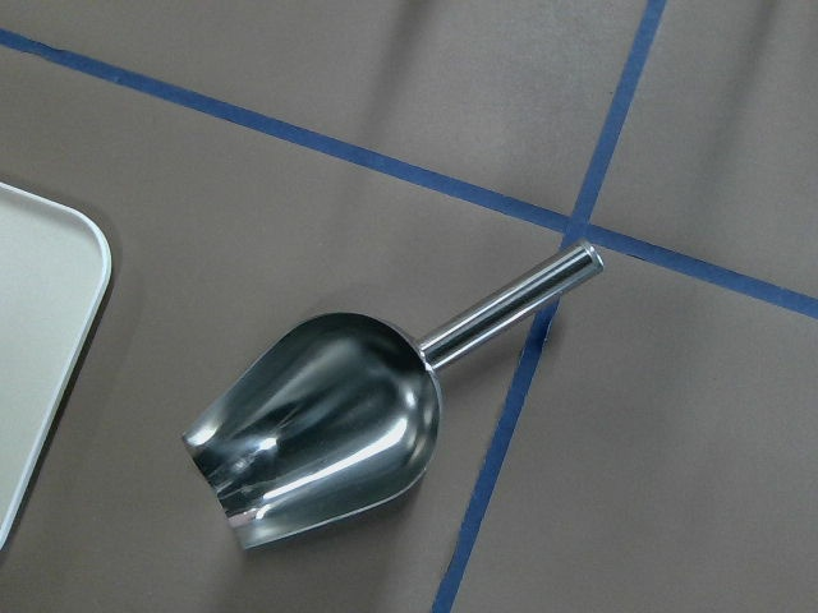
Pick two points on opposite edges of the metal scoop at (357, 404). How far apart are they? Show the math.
Actual size: about 23.9 cm
Edge pixels: (212, 488), (603, 264)
Apparent size = sqrt((603 - 212)^2 + (488 - 264)^2) = 451 px
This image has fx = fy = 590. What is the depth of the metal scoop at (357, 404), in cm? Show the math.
Depth = focal length * actual size / apparent size = 590 * 23.9 / 451 = 31.3 cm
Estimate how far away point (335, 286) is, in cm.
33.8
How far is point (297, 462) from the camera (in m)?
0.32
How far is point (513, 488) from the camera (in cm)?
32.2
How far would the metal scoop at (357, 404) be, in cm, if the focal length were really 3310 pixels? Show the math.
Depth = focal length * actual size / apparent size = 3310 * 23.9 / 451 = 175.4 cm
